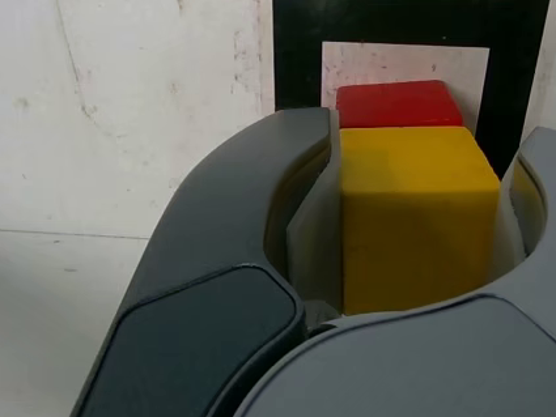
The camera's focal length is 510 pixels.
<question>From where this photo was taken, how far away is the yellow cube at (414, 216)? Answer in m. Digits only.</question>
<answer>0.112</answer>
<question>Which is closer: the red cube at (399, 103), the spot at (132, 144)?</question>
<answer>red cube at (399, 103)</answer>
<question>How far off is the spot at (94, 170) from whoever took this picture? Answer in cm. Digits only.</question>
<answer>22.2</answer>
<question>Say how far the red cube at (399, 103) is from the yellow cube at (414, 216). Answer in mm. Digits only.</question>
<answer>63</answer>
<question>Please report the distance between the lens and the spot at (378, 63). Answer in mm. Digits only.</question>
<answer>180</answer>
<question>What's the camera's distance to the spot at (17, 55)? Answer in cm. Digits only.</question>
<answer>19.9</answer>
